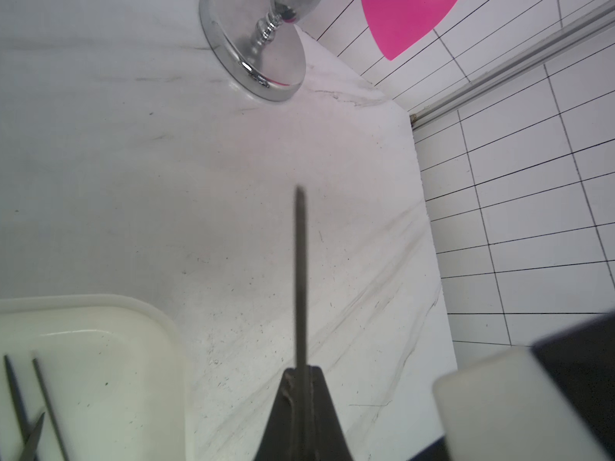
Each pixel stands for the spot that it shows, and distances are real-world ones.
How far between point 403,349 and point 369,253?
172 millimetres

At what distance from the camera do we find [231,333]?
249mm

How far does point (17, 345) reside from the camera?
0.147m

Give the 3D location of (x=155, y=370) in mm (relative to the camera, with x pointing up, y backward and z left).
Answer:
(-103, -195, 120)

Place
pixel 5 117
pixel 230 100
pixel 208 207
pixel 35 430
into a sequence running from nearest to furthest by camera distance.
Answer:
pixel 35 430, pixel 5 117, pixel 208 207, pixel 230 100

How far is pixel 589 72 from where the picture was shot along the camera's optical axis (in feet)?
1.727

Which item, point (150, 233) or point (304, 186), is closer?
point (150, 233)

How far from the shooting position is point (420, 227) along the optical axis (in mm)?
639

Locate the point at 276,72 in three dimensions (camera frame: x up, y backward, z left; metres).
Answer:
(0.195, -0.340, 0.042)

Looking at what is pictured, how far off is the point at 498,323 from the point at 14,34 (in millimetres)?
809

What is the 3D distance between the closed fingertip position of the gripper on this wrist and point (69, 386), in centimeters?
16.9

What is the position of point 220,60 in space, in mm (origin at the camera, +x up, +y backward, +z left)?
(190, -302, 104)

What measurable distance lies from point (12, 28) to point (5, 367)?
219mm

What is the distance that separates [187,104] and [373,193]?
1.166 feet

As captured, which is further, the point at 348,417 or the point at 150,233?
the point at 348,417

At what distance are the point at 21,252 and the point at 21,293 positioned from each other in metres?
0.025

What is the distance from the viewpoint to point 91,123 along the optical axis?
0.199 metres

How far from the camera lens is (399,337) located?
0.466 meters

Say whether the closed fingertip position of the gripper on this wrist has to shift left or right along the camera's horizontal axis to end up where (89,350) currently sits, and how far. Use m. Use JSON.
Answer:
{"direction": "left", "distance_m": 0.146}

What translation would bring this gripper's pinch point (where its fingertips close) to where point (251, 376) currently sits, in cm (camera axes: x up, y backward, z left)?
(-8.6, -16.0, 5.0)

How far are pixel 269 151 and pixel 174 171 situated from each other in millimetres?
130

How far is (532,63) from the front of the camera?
0.578m

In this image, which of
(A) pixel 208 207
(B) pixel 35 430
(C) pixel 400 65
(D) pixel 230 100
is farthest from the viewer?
(C) pixel 400 65

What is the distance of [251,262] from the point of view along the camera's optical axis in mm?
282

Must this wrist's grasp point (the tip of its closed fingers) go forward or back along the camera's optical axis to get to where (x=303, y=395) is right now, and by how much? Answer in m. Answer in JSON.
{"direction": "back", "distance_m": 0.018}

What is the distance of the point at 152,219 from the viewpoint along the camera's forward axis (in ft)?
0.713
